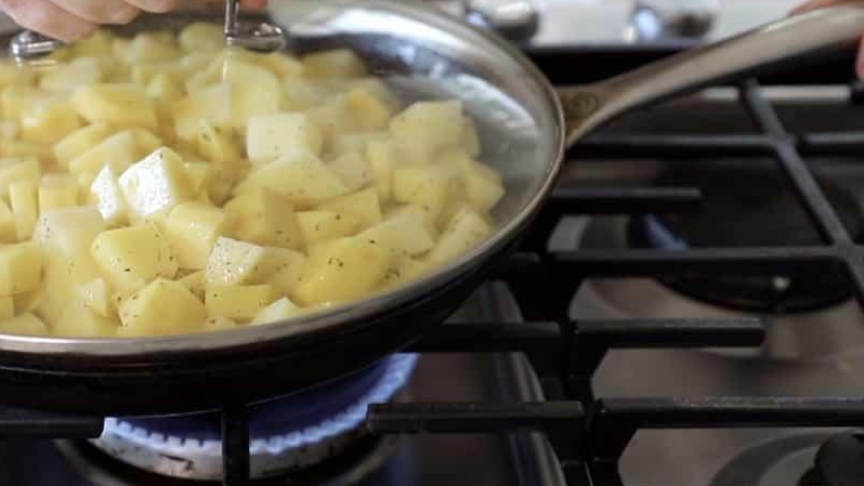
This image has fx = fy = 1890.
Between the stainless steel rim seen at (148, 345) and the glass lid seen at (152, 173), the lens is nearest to the stainless steel rim.
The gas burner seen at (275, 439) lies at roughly 70.0 cm from the camera.
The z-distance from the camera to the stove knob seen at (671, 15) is 92.6 cm.
